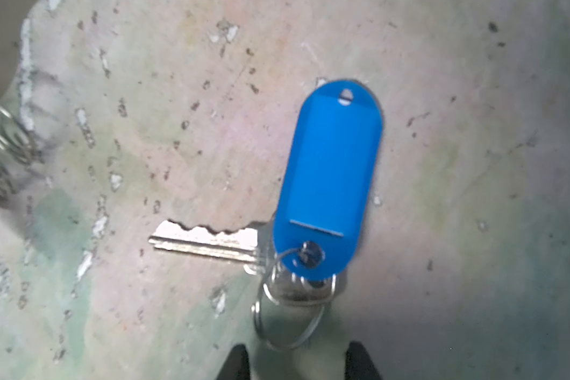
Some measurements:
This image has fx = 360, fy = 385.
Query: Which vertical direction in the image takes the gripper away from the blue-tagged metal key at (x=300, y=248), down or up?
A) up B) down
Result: B) down
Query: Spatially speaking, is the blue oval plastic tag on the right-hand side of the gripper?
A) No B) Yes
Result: B) Yes
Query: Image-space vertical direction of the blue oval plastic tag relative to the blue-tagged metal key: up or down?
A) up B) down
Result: A) up
